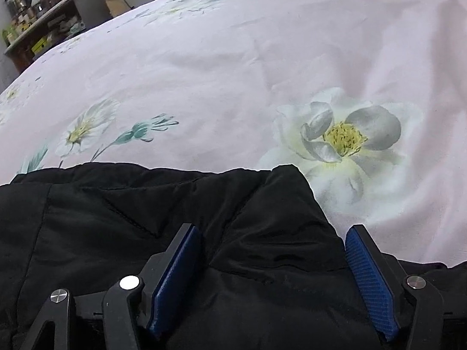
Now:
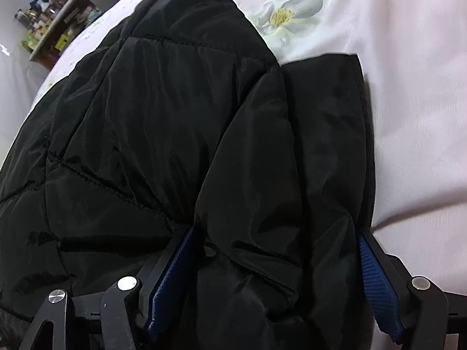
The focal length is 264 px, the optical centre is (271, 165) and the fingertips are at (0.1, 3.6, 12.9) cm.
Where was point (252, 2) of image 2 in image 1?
[291, 90]
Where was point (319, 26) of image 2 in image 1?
[400, 168]
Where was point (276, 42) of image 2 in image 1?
[344, 190]
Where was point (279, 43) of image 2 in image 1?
[349, 191]
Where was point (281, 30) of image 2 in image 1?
[349, 164]
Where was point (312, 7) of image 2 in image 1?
[389, 133]
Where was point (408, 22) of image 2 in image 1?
out of view
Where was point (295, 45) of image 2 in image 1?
[371, 202]
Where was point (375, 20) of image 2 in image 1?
out of view
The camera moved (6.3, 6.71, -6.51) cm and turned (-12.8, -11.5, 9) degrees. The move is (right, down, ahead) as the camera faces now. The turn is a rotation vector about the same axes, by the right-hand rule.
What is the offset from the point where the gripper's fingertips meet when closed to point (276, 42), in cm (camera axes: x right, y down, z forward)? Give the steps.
Match in image 1: (344, 190)
Lens distortion: noticeable, but triangulation still works here
Without the rotation = (344, 190) rotated by (12.8, 11.5, -9) degrees = (405, 113)
Disparity in x = 405 - 276 = 129 px
Pixels from centre = 405 - 271 = 134 px
Depth = (focal length * move right - pixels from centre * move ahead) / disparity = (264 * 6.3 - 134 * (-6.51)) / 129 = (1663.2 - (-872.34)) / 129 = 2535.54 / 129 = 19.7 cm
Right of the camera ~ 0.4 cm
Down from the camera ~ -9.8 cm
Offset = (right, down, depth) - fingertips = (0.4, -9.8, 19.7) - (0.1, 3.6, 12.9) = (0.3, -13.4, 6.8) cm
Between the fingers? no
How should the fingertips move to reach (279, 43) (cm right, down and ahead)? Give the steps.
Match in image 1: (349, 191)
Lens distortion: noticeable, but triangulation still works here
Without the rotation = (349, 191) rotated by (12.8, 11.5, -9) degrees = (411, 113)
Disparity in x = 411 - 279 = 132 px
Pixels from centre = 411 - 271 = 140 px
Depth = (focal length * move right - pixels from centre * move ahead) / disparity = (264 * 6.3 - 140 * (-6.51)) / 132 = (1663.2 - (-911.4)) / 132 = 2574.6 / 132 = 19.5 cm
Right of the camera ~ 0.6 cm
Down from the camera ~ -9.7 cm
Offset = (right, down, depth) - fingertips = (0.6, -9.7, 19.5) - (0.1, 3.6, 12.9) = (0.5, -13.3, 6.6) cm
Between the fingers? no
